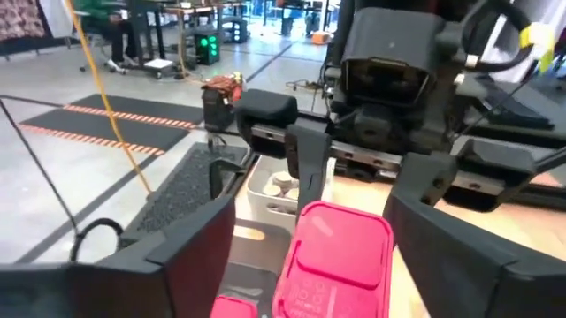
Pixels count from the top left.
**Question:** does the gripper's pointing line pass within 0.8 inches of the red box at <334, 281>
Return JSON.
**Answer:** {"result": false}

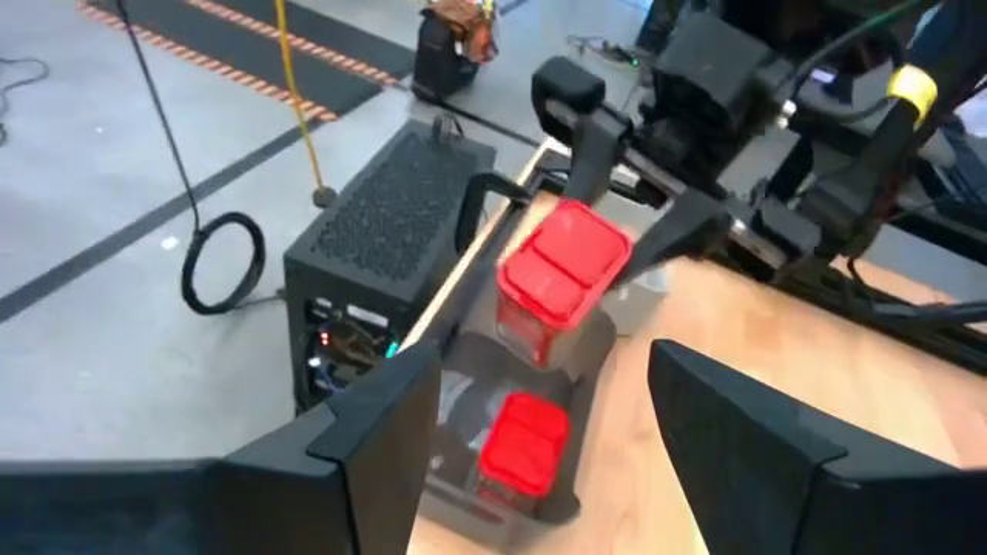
**Question:** does the gripper's pointing line pass within 2 inches of the red box at <557, 275>
Return JSON.
**Answer:** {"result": true}

